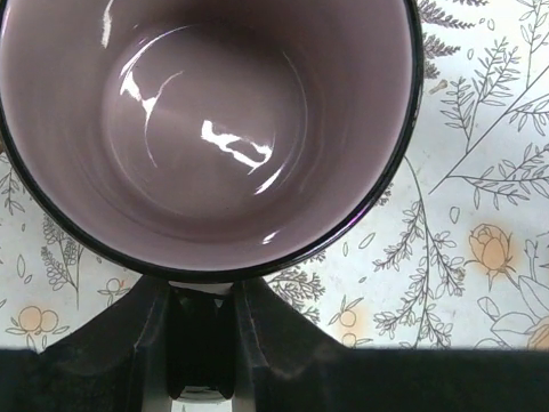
Guess how far the spot at (x=276, y=257) is from the lens.
It's 0.104 meters away.
Which is nearer to us in this shot, the spot at (x=287, y=392) or the spot at (x=109, y=72)?
The spot at (x=287, y=392) is nearer.
Depth to the spot at (x=522, y=305), please.
Looks like 0.216 meters.
